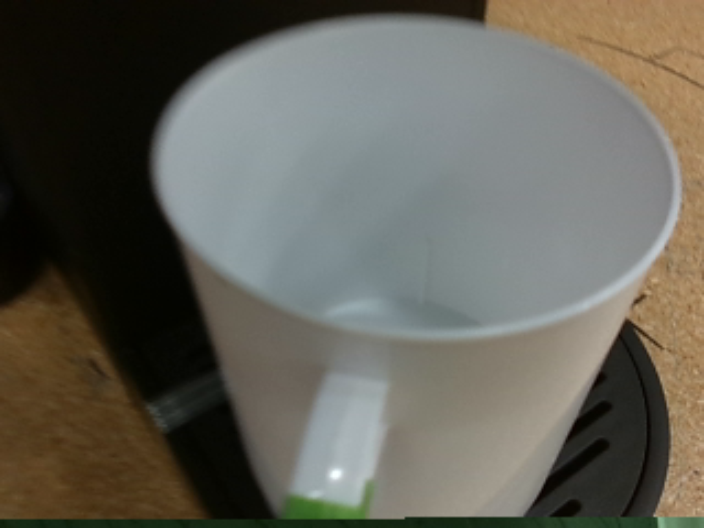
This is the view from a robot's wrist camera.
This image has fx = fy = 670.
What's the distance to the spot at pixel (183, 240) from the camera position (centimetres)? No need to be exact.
It's 9 centimetres away.

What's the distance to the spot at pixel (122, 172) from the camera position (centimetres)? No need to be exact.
It's 14 centimetres away.

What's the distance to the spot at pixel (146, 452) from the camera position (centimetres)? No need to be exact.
It's 19 centimetres away.

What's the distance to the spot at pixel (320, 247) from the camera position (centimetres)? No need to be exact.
It's 15 centimetres away.

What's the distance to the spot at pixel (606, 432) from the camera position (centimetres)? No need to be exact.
It's 16 centimetres away.

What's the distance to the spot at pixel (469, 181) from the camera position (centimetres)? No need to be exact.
It's 14 centimetres away.

